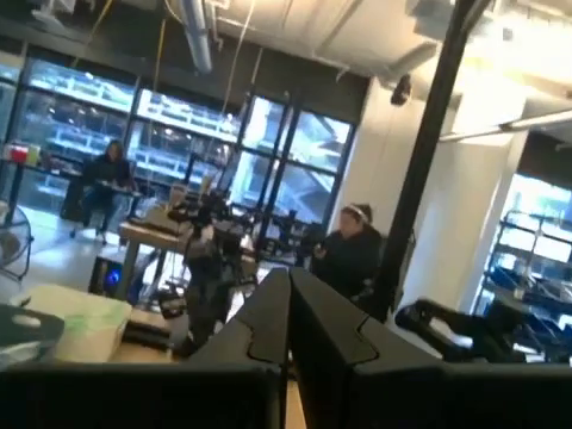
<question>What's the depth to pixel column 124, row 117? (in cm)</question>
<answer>445.4 cm</answer>
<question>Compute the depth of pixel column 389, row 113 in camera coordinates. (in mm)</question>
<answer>4806 mm</answer>
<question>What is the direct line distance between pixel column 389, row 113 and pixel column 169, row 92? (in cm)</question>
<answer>265.7 cm</answer>
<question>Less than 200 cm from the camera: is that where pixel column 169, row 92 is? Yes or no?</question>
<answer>No</answer>
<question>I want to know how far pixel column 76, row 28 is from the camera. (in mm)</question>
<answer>4299 mm</answer>
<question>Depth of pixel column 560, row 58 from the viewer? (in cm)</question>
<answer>308.4 cm</answer>
